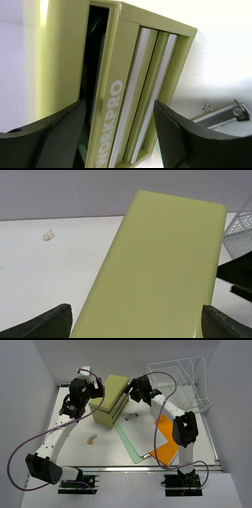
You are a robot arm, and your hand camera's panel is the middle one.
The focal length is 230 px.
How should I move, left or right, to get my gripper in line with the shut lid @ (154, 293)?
Right.
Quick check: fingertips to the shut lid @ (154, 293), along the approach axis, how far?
3.8 in.
